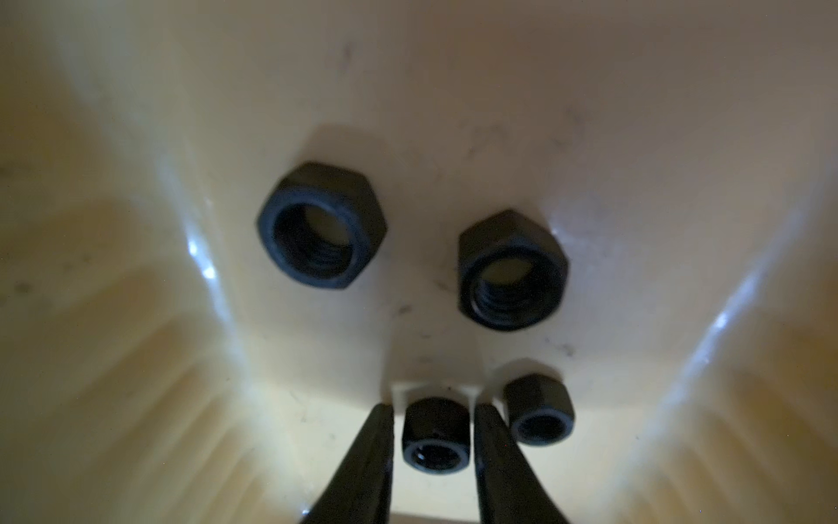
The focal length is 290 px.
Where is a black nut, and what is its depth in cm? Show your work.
Pixel: (435, 439)
Edges: (403, 434), (470, 436)
Size in the image = √((470 - 403)² + (436 - 434)²) = 67 px
True size ≈ 2.0 cm
Depth = focal length · true size / size in the image = 290 · 2.0 / 67 = 8.7 cm
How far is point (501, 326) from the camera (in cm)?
6.5
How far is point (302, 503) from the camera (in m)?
0.13
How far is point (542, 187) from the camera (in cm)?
5.7
